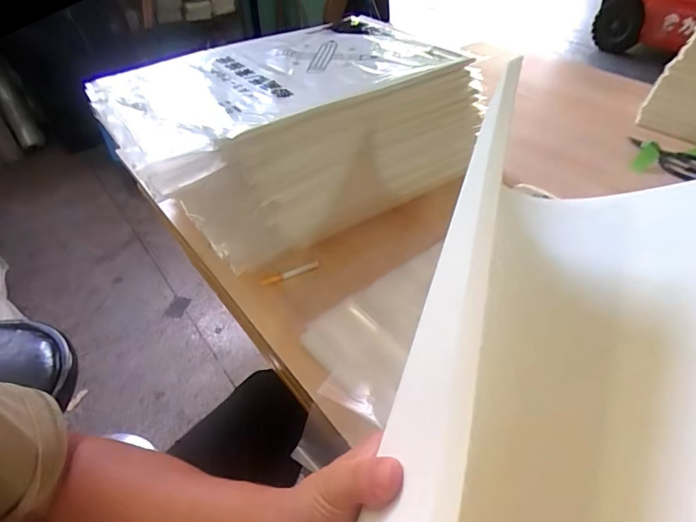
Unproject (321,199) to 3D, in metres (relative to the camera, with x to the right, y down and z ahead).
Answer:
(-0.036, -0.084, 0.571)

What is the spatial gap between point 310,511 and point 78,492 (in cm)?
20.4

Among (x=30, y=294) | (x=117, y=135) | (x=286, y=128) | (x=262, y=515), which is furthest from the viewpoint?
(x=30, y=294)

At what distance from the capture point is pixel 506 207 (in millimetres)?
356

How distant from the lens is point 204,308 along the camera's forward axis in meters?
1.54

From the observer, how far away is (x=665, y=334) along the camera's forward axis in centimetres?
22.5

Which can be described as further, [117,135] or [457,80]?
[457,80]

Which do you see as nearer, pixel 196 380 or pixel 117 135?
pixel 117 135

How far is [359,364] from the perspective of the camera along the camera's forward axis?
46.5cm

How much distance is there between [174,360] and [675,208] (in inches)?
56.49

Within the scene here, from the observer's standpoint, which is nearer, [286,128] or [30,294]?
[286,128]

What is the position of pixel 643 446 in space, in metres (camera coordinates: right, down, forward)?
(0.138, 0.087, 0.195)

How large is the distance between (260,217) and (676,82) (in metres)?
0.86

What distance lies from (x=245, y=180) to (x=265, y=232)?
0.276 ft

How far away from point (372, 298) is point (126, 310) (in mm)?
1334

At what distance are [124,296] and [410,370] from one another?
5.304ft

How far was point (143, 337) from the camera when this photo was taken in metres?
1.49

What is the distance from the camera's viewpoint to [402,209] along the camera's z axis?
0.70 meters

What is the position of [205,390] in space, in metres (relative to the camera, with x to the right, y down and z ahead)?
(-0.443, 0.403, 1.302)

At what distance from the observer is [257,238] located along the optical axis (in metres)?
0.57

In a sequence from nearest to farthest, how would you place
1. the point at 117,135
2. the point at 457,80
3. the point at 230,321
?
1. the point at 117,135
2. the point at 457,80
3. the point at 230,321

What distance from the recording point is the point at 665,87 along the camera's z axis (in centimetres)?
83.9

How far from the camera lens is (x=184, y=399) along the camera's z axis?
1.27 metres
